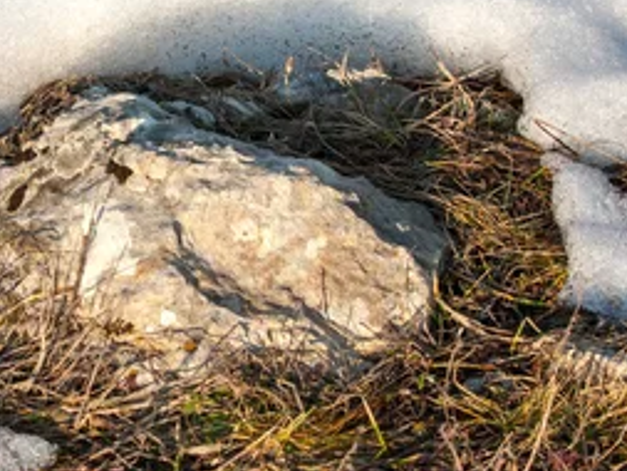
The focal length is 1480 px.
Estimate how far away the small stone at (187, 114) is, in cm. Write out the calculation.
Endpoints: (164, 102), (217, 127)
Real size ≈ 10.4 cm
Size in the image = √((217 − 164)² + (127 − 102)²) = 59 px
Depth = focal length × real size ÷ size in the image = 1480 × 10.4 ÷ 59 = 260.9 cm
